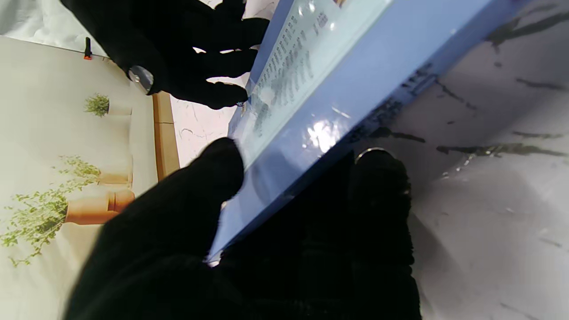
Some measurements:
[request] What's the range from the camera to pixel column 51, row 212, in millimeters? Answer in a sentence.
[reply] Pixel column 51, row 212 lies at roughly 511 millimeters from the camera.
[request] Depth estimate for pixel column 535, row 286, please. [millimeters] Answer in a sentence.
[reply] Measured from the camera, pixel column 535, row 286 is 67 millimeters away.
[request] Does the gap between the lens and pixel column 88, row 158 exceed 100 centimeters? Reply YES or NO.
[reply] NO
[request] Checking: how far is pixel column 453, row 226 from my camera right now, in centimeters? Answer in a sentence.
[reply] Pixel column 453, row 226 appears at a camera distance of 8.5 centimeters.
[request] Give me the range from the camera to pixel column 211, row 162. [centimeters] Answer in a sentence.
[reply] The camera is separated from pixel column 211, row 162 by 7.7 centimeters.
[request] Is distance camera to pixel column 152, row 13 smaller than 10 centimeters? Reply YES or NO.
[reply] NO
